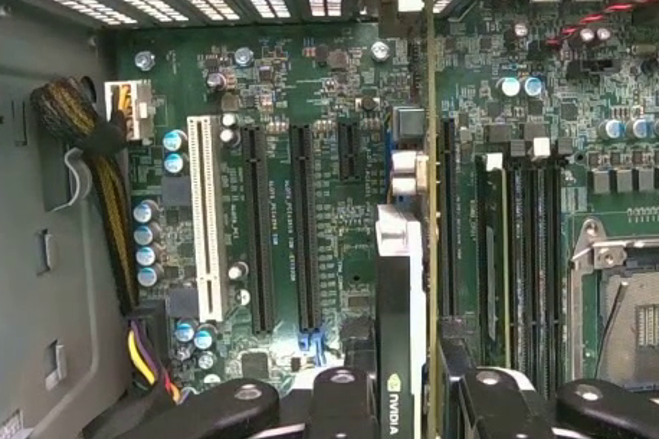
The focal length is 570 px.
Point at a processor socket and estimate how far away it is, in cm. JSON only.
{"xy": [646, 311], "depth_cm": 26.1}
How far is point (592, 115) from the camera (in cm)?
25.4
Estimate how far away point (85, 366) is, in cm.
21.1
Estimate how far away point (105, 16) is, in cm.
21.0
